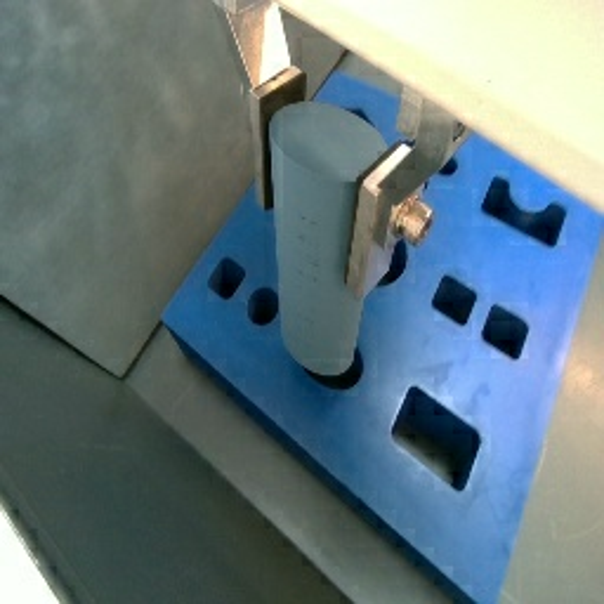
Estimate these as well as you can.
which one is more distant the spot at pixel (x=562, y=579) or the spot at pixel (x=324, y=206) The spot at pixel (x=562, y=579)
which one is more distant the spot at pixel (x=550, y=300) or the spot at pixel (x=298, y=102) The spot at pixel (x=550, y=300)
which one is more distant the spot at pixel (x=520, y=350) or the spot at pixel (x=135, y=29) The spot at pixel (x=135, y=29)
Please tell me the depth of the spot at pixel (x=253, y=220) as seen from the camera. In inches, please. 11.0 in
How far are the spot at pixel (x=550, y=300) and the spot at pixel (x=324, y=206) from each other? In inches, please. 7.2 in
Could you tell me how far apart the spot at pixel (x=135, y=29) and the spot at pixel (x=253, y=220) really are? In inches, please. 6.1 in
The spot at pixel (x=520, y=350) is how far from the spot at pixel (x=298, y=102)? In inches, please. 7.0 in
